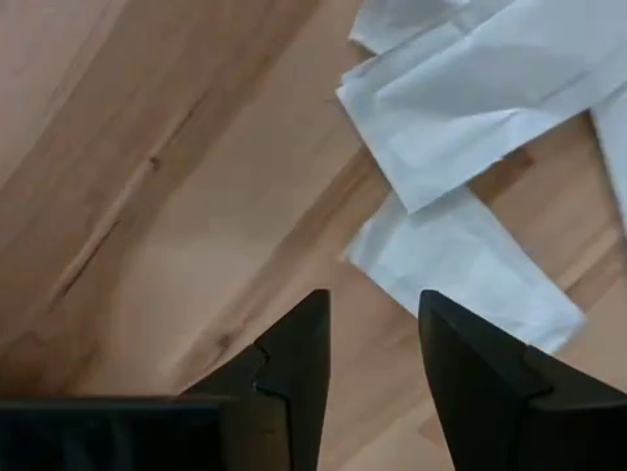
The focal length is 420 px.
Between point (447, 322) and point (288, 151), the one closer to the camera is point (447, 322).
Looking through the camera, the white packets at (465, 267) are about 132 millimetres away.
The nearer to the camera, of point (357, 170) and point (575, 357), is point (357, 170).
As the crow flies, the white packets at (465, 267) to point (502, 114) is 47 millimetres.
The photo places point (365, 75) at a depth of 113 millimetres.
